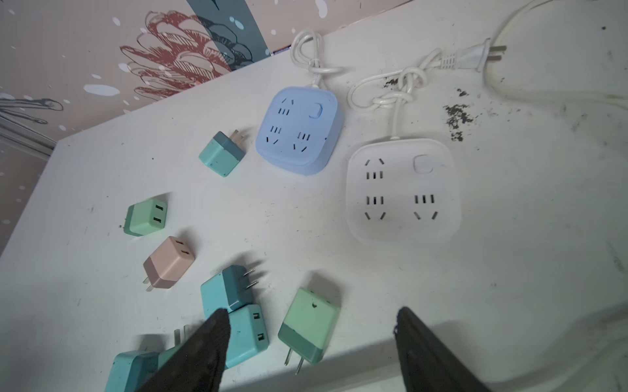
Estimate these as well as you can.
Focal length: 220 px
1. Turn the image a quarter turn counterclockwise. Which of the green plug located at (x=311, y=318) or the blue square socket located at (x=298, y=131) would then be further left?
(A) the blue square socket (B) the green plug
(A) the blue square socket
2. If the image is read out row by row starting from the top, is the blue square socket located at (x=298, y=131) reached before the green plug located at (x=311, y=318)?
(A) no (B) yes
(B) yes
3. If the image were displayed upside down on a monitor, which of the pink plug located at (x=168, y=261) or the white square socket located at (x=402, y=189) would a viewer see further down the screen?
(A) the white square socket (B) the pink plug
(A) the white square socket
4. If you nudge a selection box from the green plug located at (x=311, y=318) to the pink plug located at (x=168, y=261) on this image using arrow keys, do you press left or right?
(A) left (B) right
(A) left
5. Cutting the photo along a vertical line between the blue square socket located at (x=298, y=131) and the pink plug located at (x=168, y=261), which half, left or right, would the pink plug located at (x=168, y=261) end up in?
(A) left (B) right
(A) left
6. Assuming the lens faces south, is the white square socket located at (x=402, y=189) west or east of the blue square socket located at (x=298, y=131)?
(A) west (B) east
(A) west
